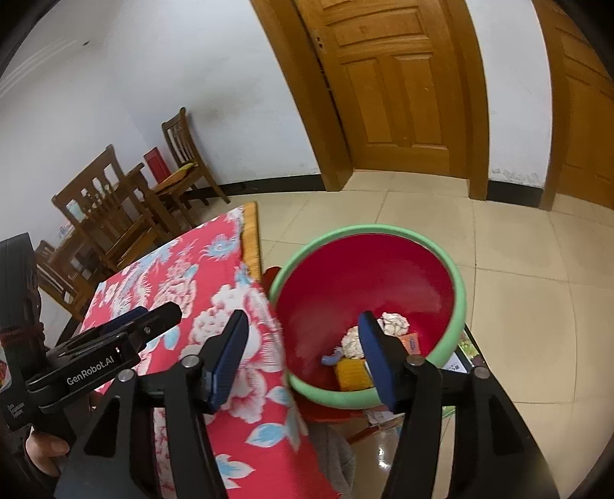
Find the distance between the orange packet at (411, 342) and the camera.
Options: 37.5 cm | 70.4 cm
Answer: 37.5 cm
